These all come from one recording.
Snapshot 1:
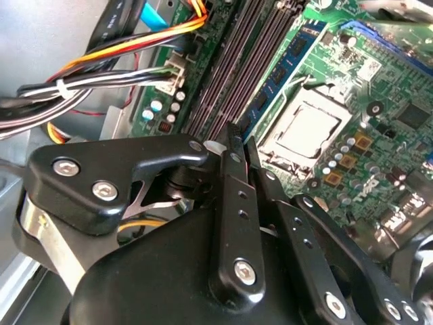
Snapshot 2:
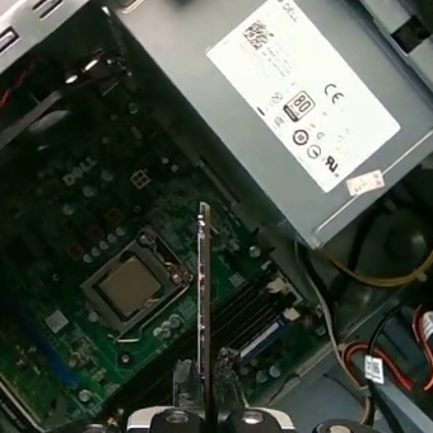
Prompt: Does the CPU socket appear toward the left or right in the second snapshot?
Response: Left

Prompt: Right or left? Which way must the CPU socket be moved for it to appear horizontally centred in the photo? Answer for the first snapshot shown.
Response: Left

